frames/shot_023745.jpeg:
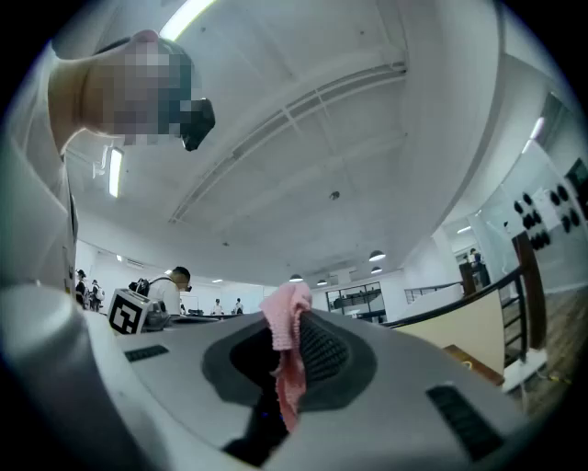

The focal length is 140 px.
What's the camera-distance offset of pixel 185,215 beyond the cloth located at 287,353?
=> 10.0 feet.
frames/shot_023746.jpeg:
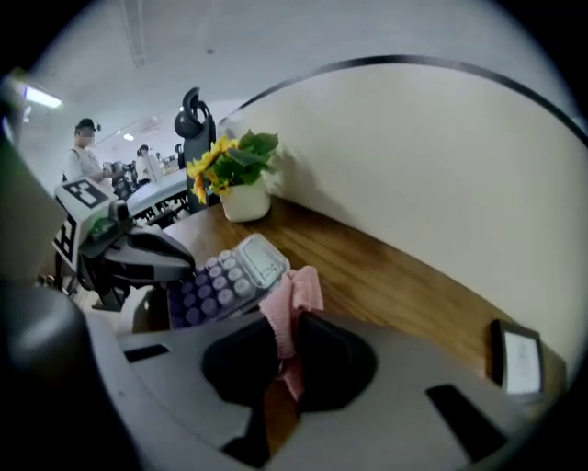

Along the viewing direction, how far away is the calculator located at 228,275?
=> 0.5 feet.
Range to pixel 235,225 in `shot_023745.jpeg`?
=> 12.6 feet.
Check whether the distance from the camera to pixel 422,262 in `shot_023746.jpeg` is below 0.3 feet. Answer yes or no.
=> No.
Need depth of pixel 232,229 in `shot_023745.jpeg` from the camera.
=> 13.0 feet.
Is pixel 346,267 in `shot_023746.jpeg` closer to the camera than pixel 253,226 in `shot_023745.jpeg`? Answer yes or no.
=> Yes.
